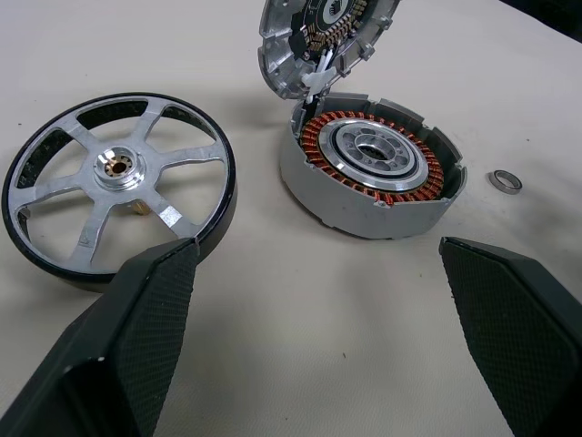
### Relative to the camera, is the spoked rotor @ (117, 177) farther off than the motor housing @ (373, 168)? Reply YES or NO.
NO

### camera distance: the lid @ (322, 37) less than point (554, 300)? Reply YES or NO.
NO

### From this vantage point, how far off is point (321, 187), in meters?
0.157

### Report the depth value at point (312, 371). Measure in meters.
0.124

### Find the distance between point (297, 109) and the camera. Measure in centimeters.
18.8

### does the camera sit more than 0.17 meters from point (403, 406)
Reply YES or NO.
NO

